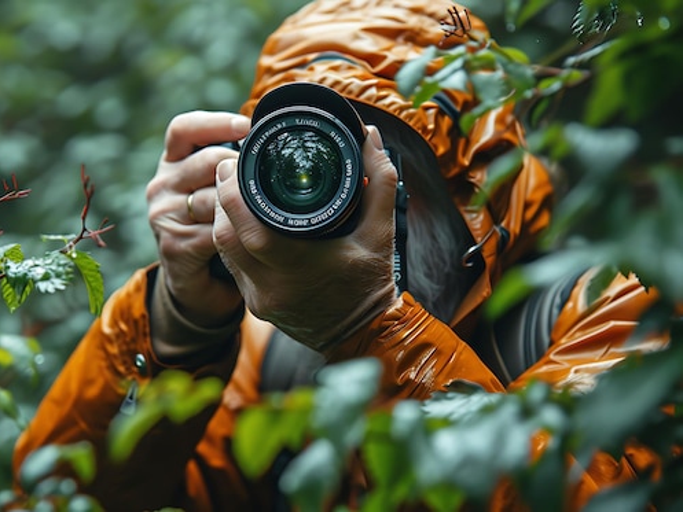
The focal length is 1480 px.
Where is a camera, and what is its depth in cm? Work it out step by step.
Position in the image: (301, 164)
Opposite edges: (230, 280), (319, 85)
Apparent size = sqrt((319 - 230)^2 + (280 - 85)^2) = 214 px
Real size ≈ 11.8 cm
Depth = focal length * real size / apparent size = 1480 * 11.8 / 214 = 81.6 cm
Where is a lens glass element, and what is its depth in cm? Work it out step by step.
Position in the image: (300, 170)
Opposite edges: (285, 210), (315, 132)
Apparent size = sqrt((315 - 285)^2 + (210 - 132)^2) = 84 px
Real size ≈ 4.6 cm
Depth = focal length * real size / apparent size = 1480 * 4.6 / 84 = 81.0 cm
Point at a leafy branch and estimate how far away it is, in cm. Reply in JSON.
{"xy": [3, 271], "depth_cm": 75.0}
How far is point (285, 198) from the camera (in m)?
0.81
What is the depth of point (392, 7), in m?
0.98
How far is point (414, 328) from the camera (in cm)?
82.6
